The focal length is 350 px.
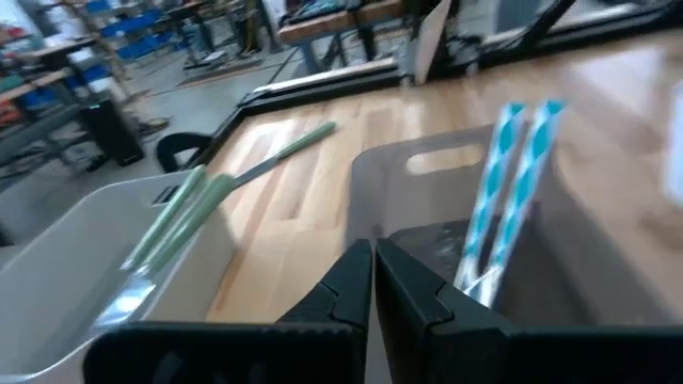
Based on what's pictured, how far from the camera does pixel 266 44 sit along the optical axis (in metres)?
5.390

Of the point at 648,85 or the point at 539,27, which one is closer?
the point at 648,85

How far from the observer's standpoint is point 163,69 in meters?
5.128

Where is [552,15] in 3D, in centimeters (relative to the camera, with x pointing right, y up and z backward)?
(31.2, 26.8, -51.1)

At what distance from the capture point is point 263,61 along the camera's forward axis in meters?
4.731

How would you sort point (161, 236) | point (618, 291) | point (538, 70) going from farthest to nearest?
1. point (538, 70)
2. point (161, 236)
3. point (618, 291)

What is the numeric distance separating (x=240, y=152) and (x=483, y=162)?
1.160ft

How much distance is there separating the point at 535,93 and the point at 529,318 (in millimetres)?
342

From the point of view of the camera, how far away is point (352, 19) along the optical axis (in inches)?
56.59

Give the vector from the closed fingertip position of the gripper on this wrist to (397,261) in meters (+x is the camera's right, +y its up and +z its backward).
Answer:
(0.003, 0.003, 0.024)

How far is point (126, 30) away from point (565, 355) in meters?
5.999

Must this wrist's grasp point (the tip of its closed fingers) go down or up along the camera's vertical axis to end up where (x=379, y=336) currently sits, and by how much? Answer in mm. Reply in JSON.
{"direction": "down", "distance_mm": 76}

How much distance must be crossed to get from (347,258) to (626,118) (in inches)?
16.02

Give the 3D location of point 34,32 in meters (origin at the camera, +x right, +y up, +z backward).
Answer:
(-2.976, 1.565, -3.302)

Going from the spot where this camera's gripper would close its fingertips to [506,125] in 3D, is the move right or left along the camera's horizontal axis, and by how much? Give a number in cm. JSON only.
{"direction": "right", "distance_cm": 10.3}

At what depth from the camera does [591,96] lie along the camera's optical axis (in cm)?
40.6

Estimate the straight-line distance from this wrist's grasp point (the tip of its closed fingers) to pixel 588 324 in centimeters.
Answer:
17.3

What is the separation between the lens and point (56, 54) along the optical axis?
10.760 feet

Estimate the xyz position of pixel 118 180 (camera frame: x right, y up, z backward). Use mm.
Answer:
(-1870, 118, -2854)

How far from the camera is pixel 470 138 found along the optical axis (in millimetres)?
400

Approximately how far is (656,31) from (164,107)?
14.685 feet

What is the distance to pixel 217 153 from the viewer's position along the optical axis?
552mm

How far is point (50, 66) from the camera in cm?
326.0

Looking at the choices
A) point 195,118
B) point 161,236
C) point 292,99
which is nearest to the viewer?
point 161,236

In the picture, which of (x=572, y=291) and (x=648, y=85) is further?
(x=648, y=85)

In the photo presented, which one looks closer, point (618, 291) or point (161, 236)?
point (618, 291)

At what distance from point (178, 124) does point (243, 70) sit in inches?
59.92
